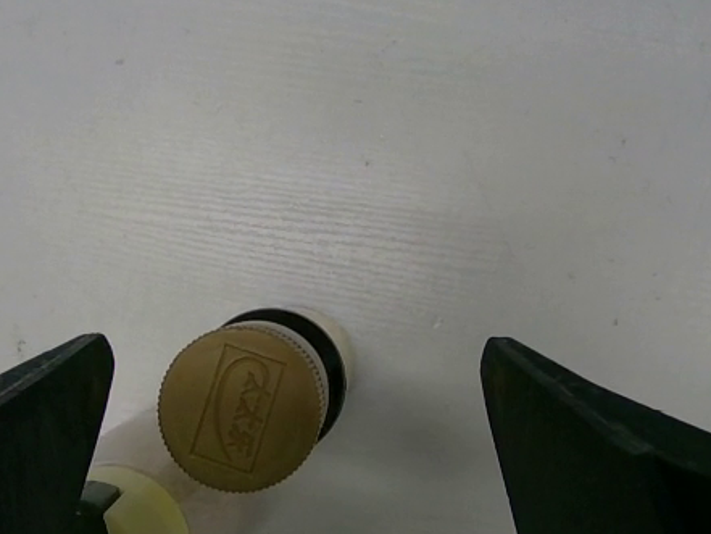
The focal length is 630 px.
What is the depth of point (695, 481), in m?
0.066
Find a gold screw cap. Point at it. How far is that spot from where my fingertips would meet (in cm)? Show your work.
Where the fingertips would meet: pixel (296, 349), depth ≈ 14.9 cm
Gold screw cap: pixel (241, 405), depth ≈ 10.1 cm
Ahead = object depth − fingertip depth = 10.1 − 14.9 = -4.8 cm
Right of the fingertips ≈ -0.7 cm
Down from the fingertips ≈ 0.4 cm
Straight-line distance = √(ahead² + right² + down²) = √((-4.8)² + (-0.7)² + 0.4²) = 4.9 cm
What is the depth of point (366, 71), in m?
0.263
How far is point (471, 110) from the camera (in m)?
0.260
